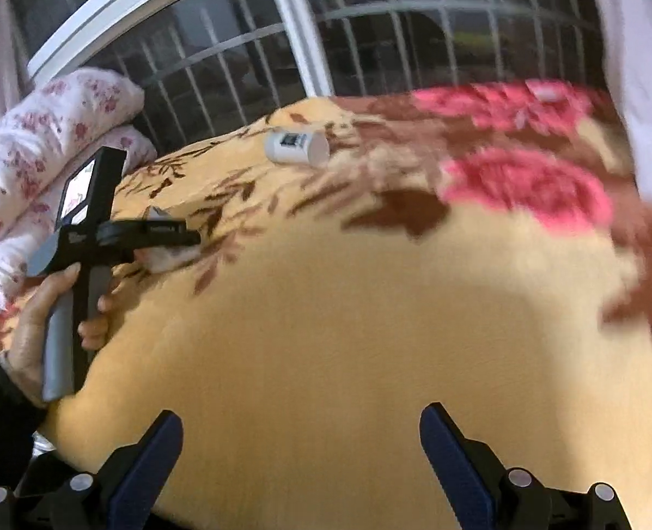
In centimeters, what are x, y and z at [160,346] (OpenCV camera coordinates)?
(-11.4, 5.3, 20.6)

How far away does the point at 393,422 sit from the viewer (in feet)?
0.438

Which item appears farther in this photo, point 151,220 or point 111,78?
point 111,78

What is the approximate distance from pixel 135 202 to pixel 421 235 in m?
0.451

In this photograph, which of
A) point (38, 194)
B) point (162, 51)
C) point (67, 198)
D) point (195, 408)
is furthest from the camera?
point (162, 51)

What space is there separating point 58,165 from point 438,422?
2.320 ft

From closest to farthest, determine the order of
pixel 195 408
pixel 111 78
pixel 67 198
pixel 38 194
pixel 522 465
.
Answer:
pixel 522 465 → pixel 195 408 → pixel 67 198 → pixel 38 194 → pixel 111 78

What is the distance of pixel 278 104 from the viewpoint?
79.3 cm

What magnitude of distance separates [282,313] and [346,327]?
4.5cm

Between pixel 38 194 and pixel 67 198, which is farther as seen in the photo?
pixel 38 194

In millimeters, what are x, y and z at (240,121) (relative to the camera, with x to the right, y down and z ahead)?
(-222, -402, 841)

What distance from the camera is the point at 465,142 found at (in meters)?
0.411

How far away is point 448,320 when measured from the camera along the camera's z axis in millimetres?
181

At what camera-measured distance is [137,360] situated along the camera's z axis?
20.0cm

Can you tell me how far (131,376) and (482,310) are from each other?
9.01 inches

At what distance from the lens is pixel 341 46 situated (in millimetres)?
659

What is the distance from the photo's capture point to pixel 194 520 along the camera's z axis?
12.6 centimetres

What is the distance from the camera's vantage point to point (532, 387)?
0.130 m

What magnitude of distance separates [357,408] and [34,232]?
0.610m

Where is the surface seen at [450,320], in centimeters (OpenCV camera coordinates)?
(7.2, 2.9, 18.2)

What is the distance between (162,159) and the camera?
0.677 metres

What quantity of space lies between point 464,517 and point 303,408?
0.315 ft

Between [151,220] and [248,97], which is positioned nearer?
[151,220]
